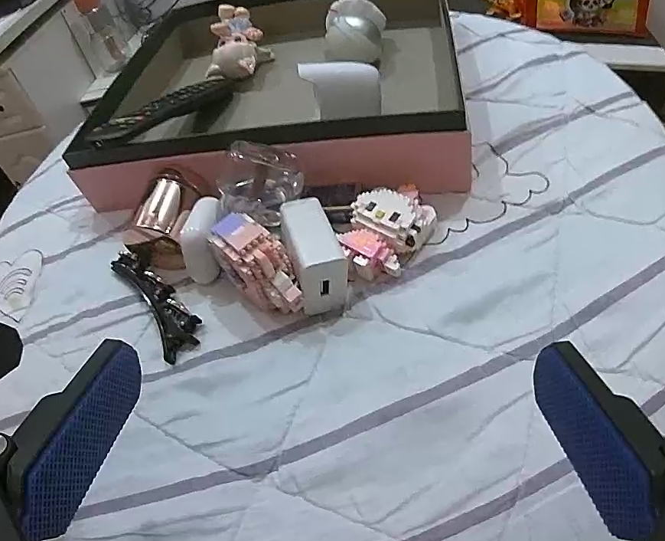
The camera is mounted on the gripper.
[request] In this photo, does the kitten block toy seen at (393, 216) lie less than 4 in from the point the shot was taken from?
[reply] no
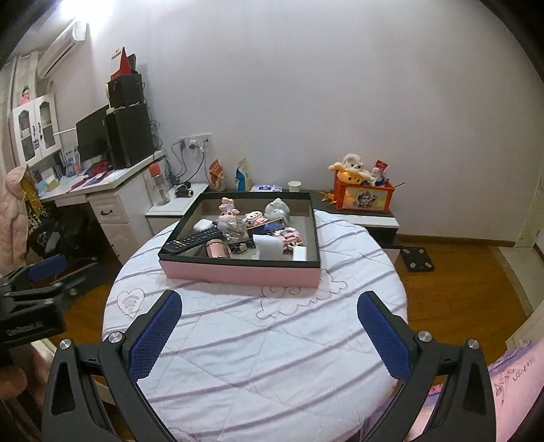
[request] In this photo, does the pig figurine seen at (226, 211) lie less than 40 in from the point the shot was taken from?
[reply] yes
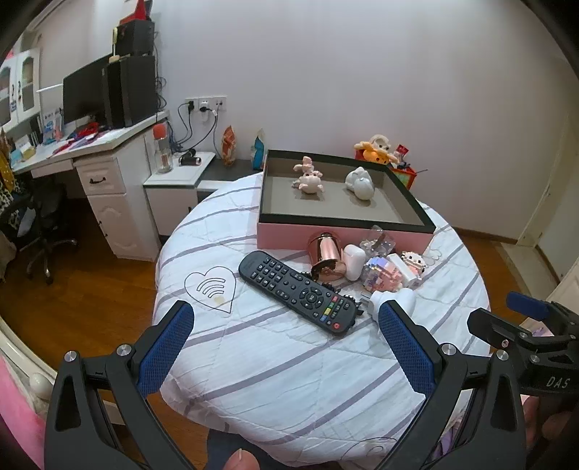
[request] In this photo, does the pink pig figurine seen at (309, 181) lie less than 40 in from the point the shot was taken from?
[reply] yes
